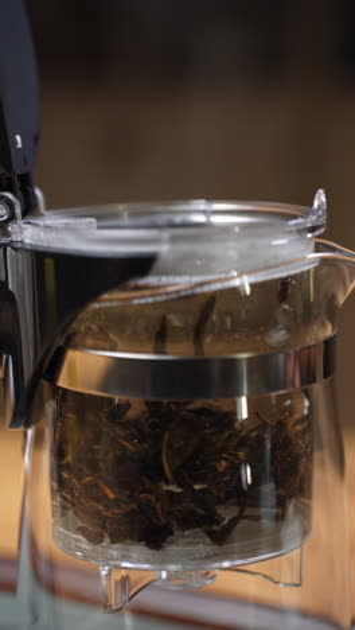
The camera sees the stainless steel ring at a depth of 43 cm.
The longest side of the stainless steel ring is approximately 8 cm.
